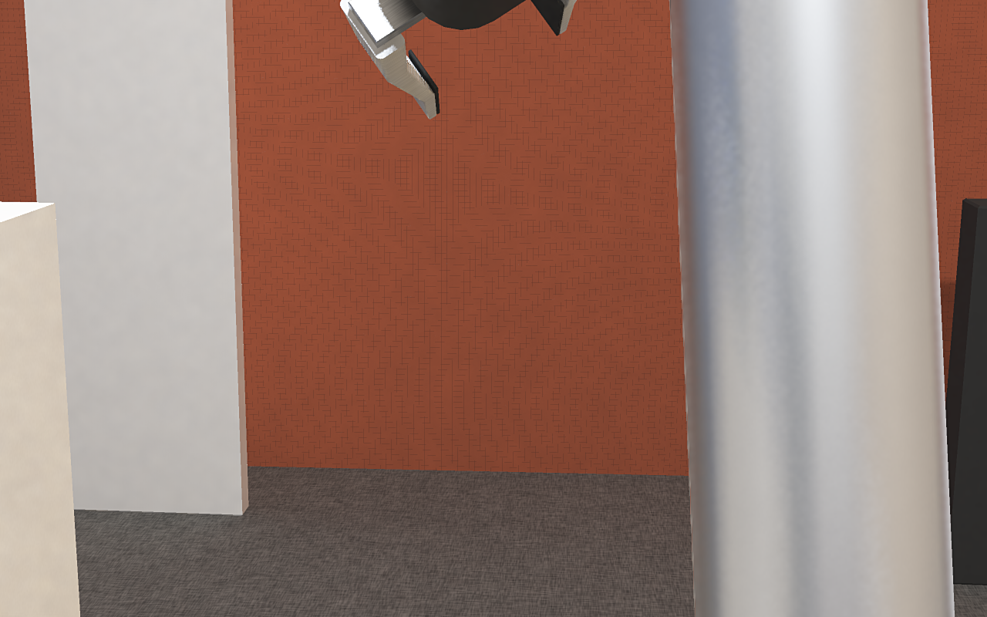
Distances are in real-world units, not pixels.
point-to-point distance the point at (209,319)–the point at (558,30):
2.20 m
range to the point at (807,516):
0.26 m
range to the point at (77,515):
2.79 m
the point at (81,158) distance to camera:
2.65 m
